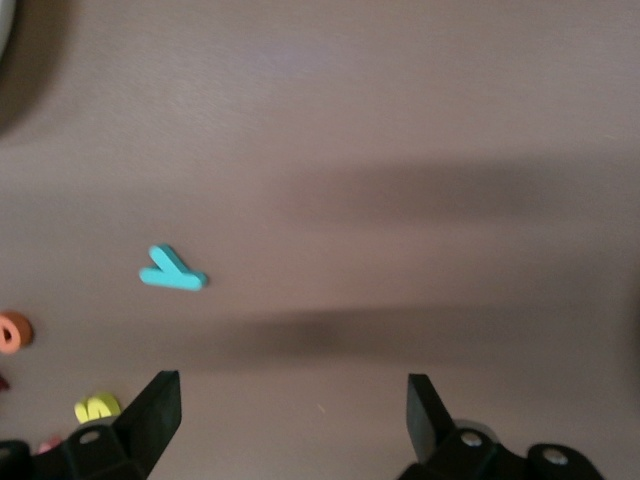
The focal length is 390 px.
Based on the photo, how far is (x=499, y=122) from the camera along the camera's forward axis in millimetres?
185

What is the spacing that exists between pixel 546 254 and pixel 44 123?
27.3cm

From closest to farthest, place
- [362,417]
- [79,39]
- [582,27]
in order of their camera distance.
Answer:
[582,27]
[79,39]
[362,417]

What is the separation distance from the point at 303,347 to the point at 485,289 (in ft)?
0.350

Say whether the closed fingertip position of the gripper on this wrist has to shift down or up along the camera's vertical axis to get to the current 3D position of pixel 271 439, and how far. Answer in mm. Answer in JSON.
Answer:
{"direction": "down", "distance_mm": 67}

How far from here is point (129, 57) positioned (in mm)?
192

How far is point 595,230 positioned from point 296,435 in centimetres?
20.6

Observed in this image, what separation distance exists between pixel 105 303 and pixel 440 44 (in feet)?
0.757

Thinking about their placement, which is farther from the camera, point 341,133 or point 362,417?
point 362,417

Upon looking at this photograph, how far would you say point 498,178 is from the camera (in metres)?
0.191

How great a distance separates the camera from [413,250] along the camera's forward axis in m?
0.205

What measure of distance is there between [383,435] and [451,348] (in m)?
0.072

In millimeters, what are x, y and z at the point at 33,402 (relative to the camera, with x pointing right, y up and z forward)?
(-192, -107, 255)

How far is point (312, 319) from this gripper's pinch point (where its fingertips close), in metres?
0.059

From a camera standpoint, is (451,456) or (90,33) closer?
(451,456)

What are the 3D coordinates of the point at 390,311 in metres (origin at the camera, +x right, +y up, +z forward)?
(0.038, -0.039, 0.215)

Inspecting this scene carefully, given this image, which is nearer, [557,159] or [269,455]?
[557,159]

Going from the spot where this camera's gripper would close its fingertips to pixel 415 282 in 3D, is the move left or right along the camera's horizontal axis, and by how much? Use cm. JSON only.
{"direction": "right", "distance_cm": 6.1}

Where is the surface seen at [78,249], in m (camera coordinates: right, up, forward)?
(-0.141, -0.005, 0.222)

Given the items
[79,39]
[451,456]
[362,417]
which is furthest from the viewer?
[362,417]

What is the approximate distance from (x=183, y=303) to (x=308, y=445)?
0.119 m

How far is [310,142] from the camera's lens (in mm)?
195

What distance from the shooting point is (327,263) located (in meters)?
0.211

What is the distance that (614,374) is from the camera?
0.698 feet

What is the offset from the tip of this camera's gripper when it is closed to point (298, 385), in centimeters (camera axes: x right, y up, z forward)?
(-0.4, -2.7, 6.9)

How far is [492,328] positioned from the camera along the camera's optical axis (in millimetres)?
212

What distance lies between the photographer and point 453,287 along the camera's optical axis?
0.683ft
